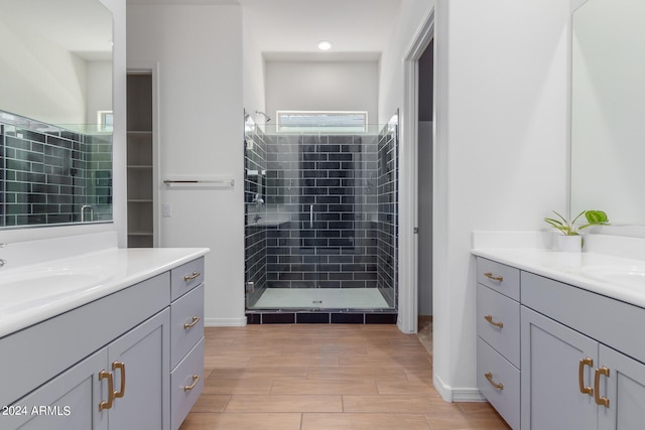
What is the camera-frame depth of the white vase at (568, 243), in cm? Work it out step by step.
Edges: (557, 243), (582, 243)
Physical size across the view ≈ 12.6 cm
Size in pixels = 582 - 557 = 25 px
Focal length ≈ 350 px
Distance = focal length × physical size / size in pixels = 350 × 12.6 / 25 = 176.4 cm
